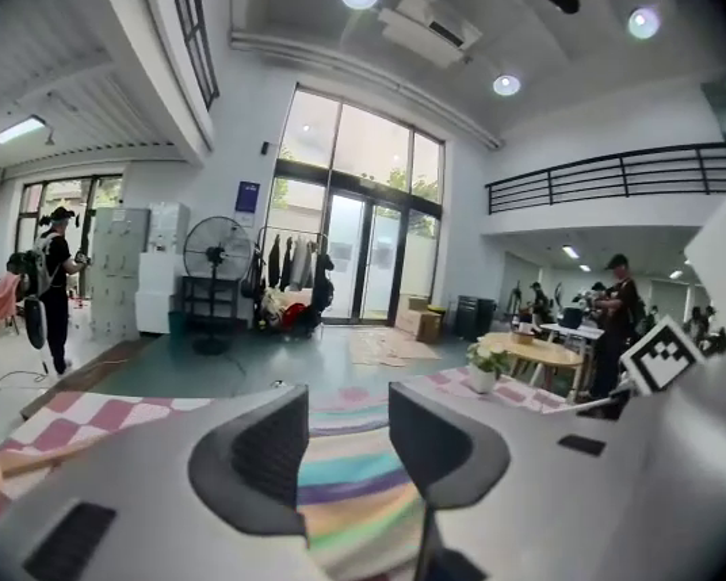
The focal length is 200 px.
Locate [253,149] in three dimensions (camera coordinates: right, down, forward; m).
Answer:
(-1.606, -2.122, 2.441)

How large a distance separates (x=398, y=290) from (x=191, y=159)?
4.081 meters

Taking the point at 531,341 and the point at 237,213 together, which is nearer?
the point at 531,341

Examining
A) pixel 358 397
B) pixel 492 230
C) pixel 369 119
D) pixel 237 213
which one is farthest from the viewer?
pixel 492 230

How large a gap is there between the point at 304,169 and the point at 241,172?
40.24 inches

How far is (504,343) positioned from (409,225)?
343.0 cm

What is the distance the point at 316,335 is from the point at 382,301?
1.560 metres

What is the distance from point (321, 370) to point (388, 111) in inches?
191.19

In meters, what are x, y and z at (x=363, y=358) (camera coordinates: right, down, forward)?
(0.013, 0.818, 2.398)

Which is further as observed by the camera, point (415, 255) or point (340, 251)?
point (415, 255)

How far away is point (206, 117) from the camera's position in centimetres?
159.9

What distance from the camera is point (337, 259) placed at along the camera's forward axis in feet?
11.565

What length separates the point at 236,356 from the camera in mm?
1843

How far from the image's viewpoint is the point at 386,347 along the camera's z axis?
286.2cm

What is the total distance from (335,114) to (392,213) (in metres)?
2.228

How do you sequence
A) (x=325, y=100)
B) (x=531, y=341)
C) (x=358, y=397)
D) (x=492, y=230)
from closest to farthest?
(x=358, y=397)
(x=531, y=341)
(x=325, y=100)
(x=492, y=230)

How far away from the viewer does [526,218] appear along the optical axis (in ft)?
11.876

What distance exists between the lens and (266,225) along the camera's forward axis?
2870mm

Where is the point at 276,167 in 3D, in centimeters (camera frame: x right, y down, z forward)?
(-135.9, -198.9, 280.8)

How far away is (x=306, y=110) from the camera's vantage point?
2867 millimetres

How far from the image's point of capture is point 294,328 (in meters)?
2.882

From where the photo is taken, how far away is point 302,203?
10.288 feet

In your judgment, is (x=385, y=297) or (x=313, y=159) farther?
(x=385, y=297)
